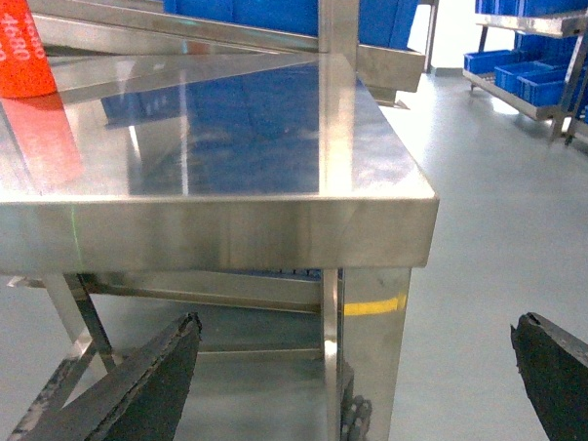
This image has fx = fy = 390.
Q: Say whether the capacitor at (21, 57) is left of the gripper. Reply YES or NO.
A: YES
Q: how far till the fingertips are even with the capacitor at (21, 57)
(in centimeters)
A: about 30.5 cm
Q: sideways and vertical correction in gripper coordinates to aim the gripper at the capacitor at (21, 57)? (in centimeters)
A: 28.2 cm left / 3.4 cm up
